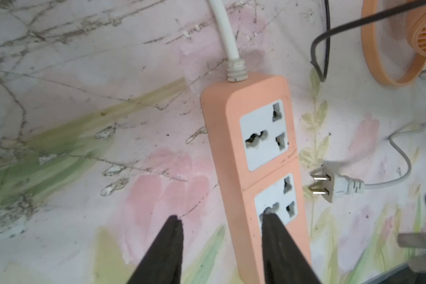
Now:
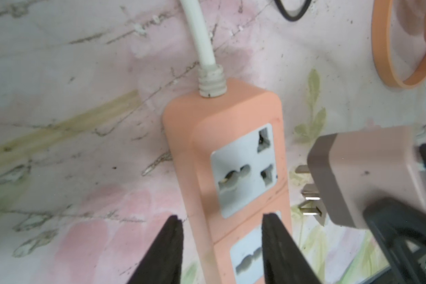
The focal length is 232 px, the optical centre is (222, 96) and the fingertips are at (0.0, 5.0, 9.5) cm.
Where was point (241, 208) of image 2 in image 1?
[262, 165]
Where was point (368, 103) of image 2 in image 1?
[365, 99]
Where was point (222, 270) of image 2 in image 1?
[248, 215]
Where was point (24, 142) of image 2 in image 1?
[113, 110]
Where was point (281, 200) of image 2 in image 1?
[292, 164]
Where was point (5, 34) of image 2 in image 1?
[107, 37]
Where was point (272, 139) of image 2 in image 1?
[283, 112]
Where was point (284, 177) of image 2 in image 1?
[294, 146]
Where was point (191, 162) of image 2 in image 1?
[222, 130]
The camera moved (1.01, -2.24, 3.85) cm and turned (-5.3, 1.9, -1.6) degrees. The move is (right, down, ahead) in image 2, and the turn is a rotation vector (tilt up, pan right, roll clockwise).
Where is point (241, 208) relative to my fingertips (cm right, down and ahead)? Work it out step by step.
Same point in image 1: (262, 165)
Lens distortion: small
Corrected for the turn = (262, 165) rotated by (5.3, -1.9, 1.6) degrees = (252, 143)
Parallax in y = 143 - 208 = -65 px
Pixels from centre = 143 - 96 = 47 px
Depth = (focal length × move down - pixels from centre × move ahead) / parallax = (232 × (-2.24) - 47 × 3.85) / (-65) = (-519.68 - 180.95) / (-65) = -700.63 / (-65) = 10.8 cm
Right of the camera ≈ 0.9 cm
Down from the camera ≈ 4.9 cm
Offset = (right, down, depth) - fingertips = (0.9, 4.9, 10.8) - (0.0, 5.0, 9.5) = (0.9, -0.1, 1.3) cm
Between the fingers? maybe
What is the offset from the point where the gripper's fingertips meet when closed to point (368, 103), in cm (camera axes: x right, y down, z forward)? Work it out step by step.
Same point in image 1: (365, 99)
Lens distortion: small
Corrected for the turn = (365, 99) rotated by (5.3, -1.9, 1.6) degrees = (355, 81)
Parallax in y = 81 - 103 = -22 px
Pixels from centre = 81 - 96 = -15 px
Depth = (focal length × move down - pixels from centre × move ahead) / parallax = (232 × (-2.24) - (-15) × 3.85) / (-22) = (-519.68 - (-57.75)) / (-22) = -461.93 / (-22) = 21.0 cm
Right of the camera = (x - centre x) × depth / focal length = (368 - 222) × 21.0 / 232 = 13.2 cm
Down from the camera = (y - centre y) × depth / focal length = (103 - 96) × 21.0 / 232 = 0.6 cm
Offset = (right, down, depth) - fingertips = (13.2, 0.6, 21.0) - (0.0, 5.0, 9.5) = (13.2, -4.4, 11.5) cm
Between the fingers? no
